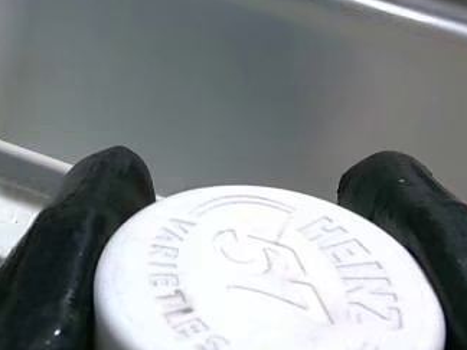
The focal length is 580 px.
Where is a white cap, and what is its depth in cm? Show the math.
Position in the image: (270, 330)
Edges: (97, 341), (443, 341)
Apparent span = 443 - 97 = 346 px
True span ≈ 3.5 cm
Depth = focal length · true span / apparent span = 580 · 3.5 / 346 = 5.9 cm
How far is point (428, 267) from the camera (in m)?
0.068
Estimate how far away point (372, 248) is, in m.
0.068
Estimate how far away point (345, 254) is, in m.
0.067
